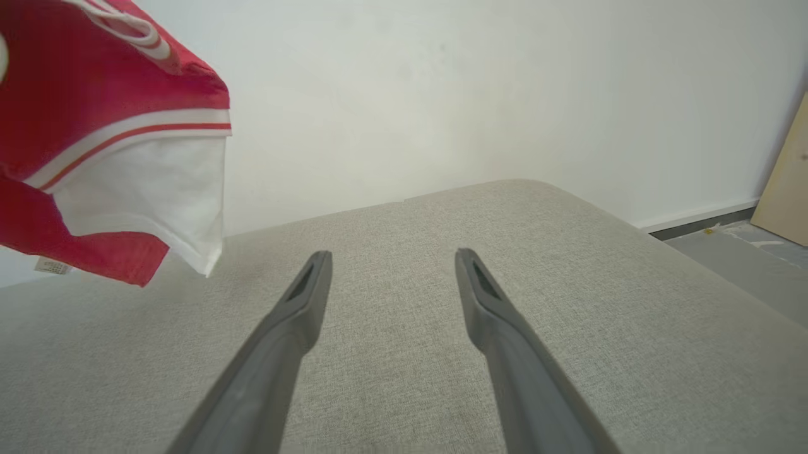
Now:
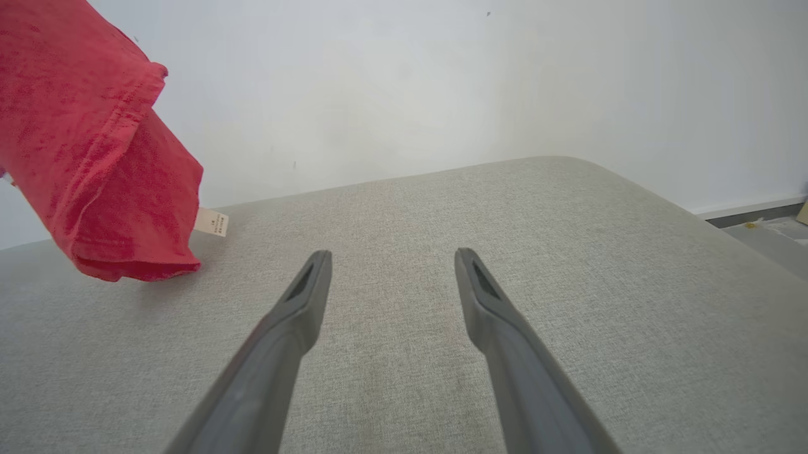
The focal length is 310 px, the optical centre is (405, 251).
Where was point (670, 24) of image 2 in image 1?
[614, 50]
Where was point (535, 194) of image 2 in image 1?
[494, 221]
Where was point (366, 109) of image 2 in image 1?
[330, 141]
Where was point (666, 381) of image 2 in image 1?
[618, 414]
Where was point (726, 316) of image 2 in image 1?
[675, 340]
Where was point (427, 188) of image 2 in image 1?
[391, 219]
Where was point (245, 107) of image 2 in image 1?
hidden
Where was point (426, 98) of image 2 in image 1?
[389, 128]
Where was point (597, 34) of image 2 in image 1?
[547, 63]
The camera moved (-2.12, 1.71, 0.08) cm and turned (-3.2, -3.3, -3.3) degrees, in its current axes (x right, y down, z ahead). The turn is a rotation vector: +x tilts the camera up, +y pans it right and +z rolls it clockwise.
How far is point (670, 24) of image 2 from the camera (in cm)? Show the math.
Same point in image 1: (614, 50)
Lens distortion: too large to triangulate
Depth ≈ 51.8 cm
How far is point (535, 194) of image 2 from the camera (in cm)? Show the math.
Same point in image 1: (494, 221)
Lens distortion: small
Without the rotation = (494, 221) rotated by (3.2, 3.3, 3.3) degrees = (516, 209)
Disparity in x = 516 − 535 = -19 px
Pixels from centre = 516 − 405 = 111 px
Depth = (focal length × move right − pixels from centre × move ahead) / disparity = (310 × (-2.12) − 111 × 0.08) / (-19) = (-657.2 − 8.88) / (-19) = -666.08 / (-19) = 35.1 cm
